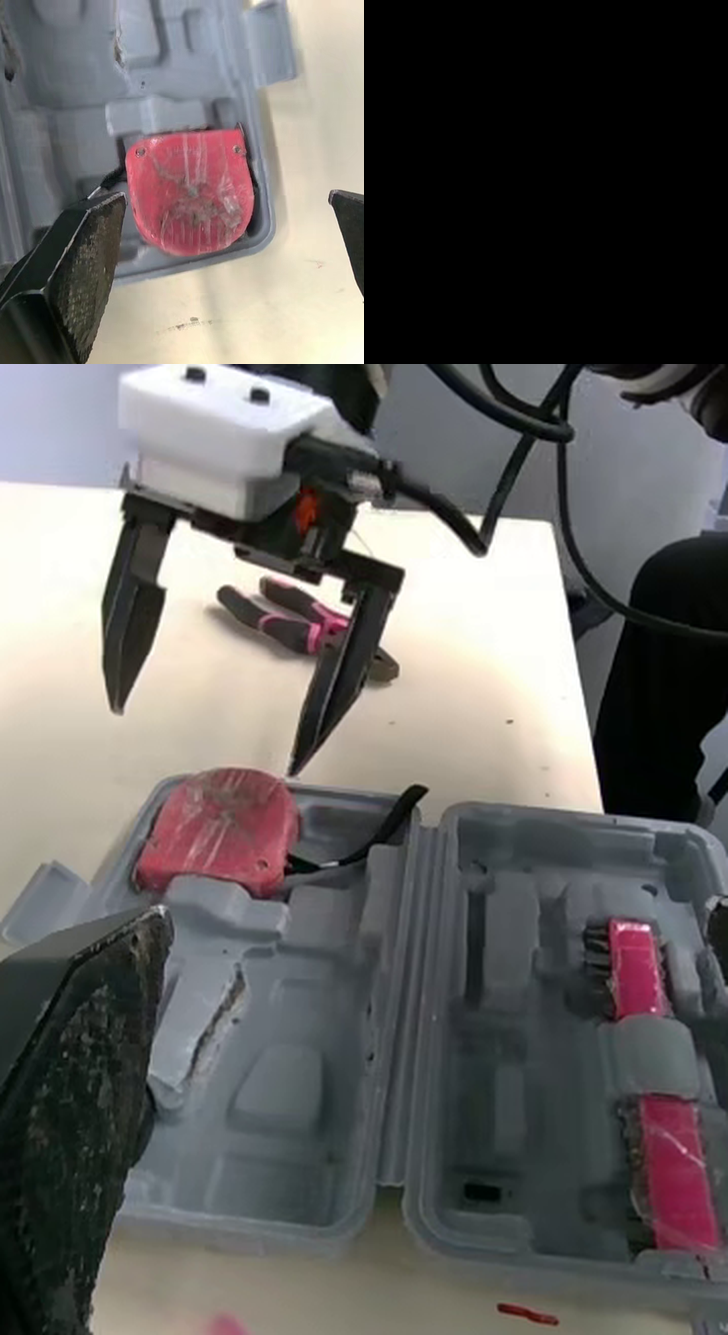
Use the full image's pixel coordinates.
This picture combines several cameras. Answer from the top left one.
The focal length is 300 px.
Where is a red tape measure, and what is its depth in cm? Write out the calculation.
Pixel: (188, 198)
Opposite edges: (130, 202), (252, 184)
Size in pixels = √((252 − 130)² + (202 − 184)²) = 123 px
Physical size ≈ 5.9 cm
Depth = focal length × physical size / size in pixels = 300 × 5.9 / 123 = 14.4 cm
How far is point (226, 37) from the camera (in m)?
0.162
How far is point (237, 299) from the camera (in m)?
0.169
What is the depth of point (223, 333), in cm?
16.8
